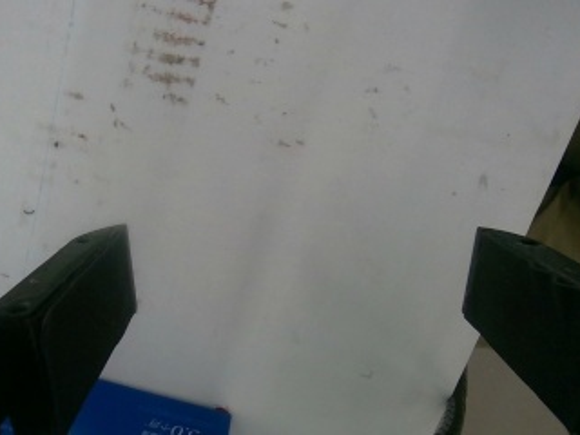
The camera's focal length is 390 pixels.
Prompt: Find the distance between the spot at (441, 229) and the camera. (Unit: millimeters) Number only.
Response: 252

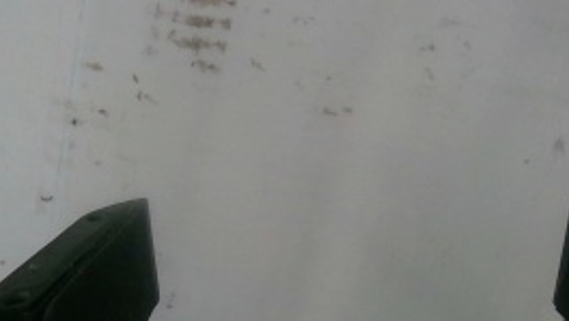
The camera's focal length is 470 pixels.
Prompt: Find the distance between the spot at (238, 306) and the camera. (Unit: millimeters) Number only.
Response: 269

